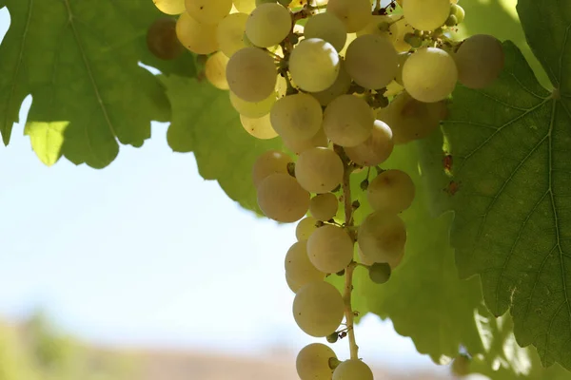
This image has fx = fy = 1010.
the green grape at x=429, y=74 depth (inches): 10.7
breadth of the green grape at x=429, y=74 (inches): 0.6
